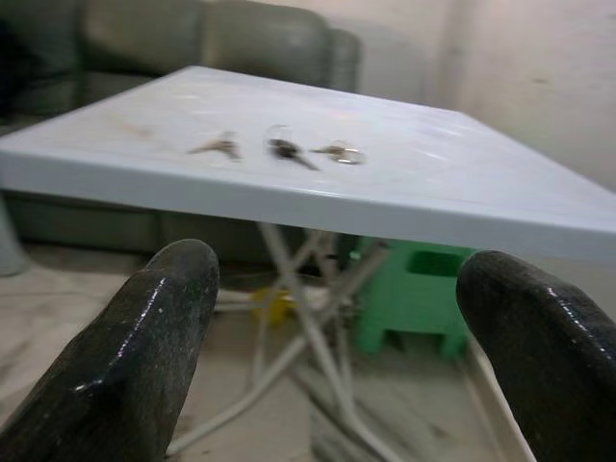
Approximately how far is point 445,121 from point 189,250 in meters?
0.869

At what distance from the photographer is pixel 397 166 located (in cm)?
50.8

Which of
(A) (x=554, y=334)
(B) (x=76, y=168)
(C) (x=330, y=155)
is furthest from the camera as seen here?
(C) (x=330, y=155)

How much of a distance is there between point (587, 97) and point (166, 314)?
1.067m

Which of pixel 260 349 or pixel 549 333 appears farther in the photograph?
pixel 260 349

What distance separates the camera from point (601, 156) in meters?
0.818

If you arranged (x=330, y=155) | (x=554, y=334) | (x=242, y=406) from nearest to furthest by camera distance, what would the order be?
1. (x=554, y=334)
2. (x=330, y=155)
3. (x=242, y=406)

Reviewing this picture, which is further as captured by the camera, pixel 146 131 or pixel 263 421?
pixel 263 421

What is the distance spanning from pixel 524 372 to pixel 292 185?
33.2 centimetres

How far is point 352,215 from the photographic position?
1.276 feet

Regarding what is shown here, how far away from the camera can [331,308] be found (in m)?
0.751

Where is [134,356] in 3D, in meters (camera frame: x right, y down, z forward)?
(-0.027, 0.020, 0.059)

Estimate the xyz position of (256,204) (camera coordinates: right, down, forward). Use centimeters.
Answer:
(-5.5, -2.4, 38.4)

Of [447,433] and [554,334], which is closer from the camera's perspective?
[554,334]

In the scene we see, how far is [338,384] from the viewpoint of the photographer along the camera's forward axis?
2.560 feet

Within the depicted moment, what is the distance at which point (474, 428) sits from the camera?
3.193 ft

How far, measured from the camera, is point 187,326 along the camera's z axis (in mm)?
80

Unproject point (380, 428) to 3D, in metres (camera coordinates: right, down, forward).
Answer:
(0.167, 0.488, 0.938)

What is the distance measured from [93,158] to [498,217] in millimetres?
416

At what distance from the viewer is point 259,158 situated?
45.3cm

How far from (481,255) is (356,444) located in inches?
37.28

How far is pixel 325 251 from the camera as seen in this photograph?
909 millimetres

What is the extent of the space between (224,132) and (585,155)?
79.5 centimetres
